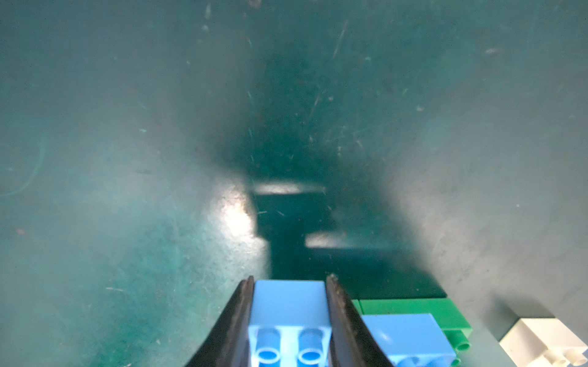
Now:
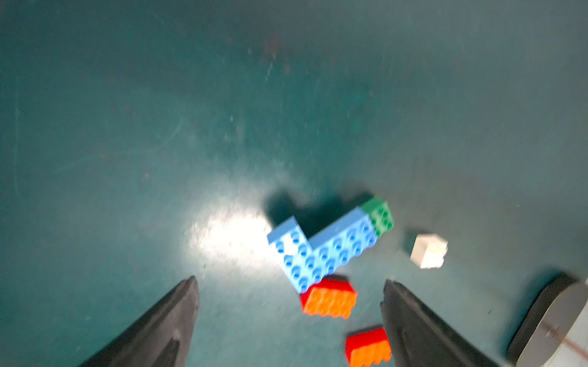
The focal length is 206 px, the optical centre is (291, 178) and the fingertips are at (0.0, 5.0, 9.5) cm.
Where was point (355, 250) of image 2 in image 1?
out of view
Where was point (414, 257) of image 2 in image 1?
[511, 349]
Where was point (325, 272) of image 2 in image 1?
out of view
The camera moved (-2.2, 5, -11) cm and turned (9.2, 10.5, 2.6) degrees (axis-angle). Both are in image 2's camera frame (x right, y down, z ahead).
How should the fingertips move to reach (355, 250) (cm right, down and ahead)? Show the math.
Match in image 1: out of view, so can't triangulate
Depth by eye ≈ 20.3 cm
Right of the camera ≈ 6.3 cm
Down from the camera ≈ 6.6 cm
Offset = (right, down, depth) - fingertips = (6.3, 6.6, 20.3) - (0.0, 5.0, 9.5) = (6.3, 1.6, 10.8) cm
If I closed now, would that point be between the fingertips? no
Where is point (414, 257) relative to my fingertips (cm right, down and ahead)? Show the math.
Match in image 1: (511, 349)
Lens distortion: small
Without the rotation = (511, 349) rotated by (-9.2, -10.5, -2.6) degrees = (473, 366)
Disparity in y = 366 - 257 = 109 px
Pixels from centre = 366 - 178 = 188 px
Depth = (focal length × move down - pixels from centre × move ahead) / disparity = (206 × 5 - 188 × (-11)) / 109 = (1030 - (-2068)) / 109 = 3098 / 109 = 28.4 cm
Right of the camera ≈ 17.0 cm
Down from the camera ≈ 10.2 cm
Offset = (right, down, depth) - fingertips = (17.0, 10.2, 28.4) - (0.0, 5.0, 9.5) = (17.0, 5.2, 18.9) cm
If I closed now, would that point be between the fingertips? no
